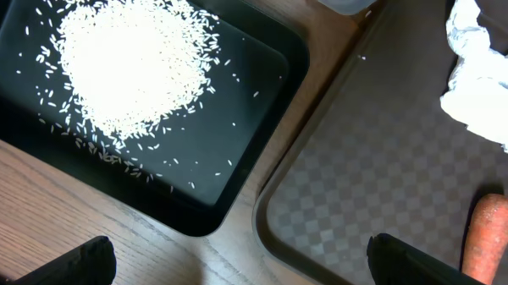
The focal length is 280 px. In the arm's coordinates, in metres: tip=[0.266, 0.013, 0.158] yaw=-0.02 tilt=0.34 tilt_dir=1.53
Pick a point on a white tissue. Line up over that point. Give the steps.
White tissue: at (475, 101)
Going straight down, the gripper lands at: (236, 168)
Error right in the picture ≈ 0.212 m
Error up in the picture ≈ 0.064 m
Picture right, in the arm's axes = (cos(yaw), sin(yaw)) = (cos(-0.02), sin(-0.02)) = (1.000, -0.020)
Picture up, in the arm's axes = (-sin(yaw), cos(yaw)) = (0.020, 1.000)
Move = error right · picture right + error up · picture up = 0.212 · (1.000, -0.020) + 0.064 · (0.020, 1.000) = (0.213, 0.060) m
Target = tip + move = (0.266, 0.013) + (0.213, 0.060) = (0.479, 0.073) m
Length of the move = √(0.213² + 0.060²) = 0.221 m
Already lined up (within 0.02 m)? 0.221 ≥ 0.02, so no
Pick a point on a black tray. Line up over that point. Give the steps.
Black tray: at (264, 47)
Going straight down, the gripper lands at: (236, 168)
Error right in the picture ≈ 0.024 m
Error up in the picture ≈ 0.109 m
Picture right, in the arm's axes = (cos(yaw), sin(yaw)) = (cos(-0.02), sin(-0.02)) = (1.000, -0.020)
Picture up, in the arm's axes = (-sin(yaw), cos(yaw)) = (0.020, 1.000)
Move = error right · picture right + error up · picture up = 0.024 · (1.000, -0.020) + 0.109 · (0.020, 1.000) = (0.026, 0.109) m
Target = tip + move = (0.266, 0.013) + (0.026, 0.109) = (0.292, 0.122) m
Length of the move = √(0.026² + 0.109²) = 0.112 m
Already lined up (within 0.02 m)? 0.112 ≥ 0.02, so no
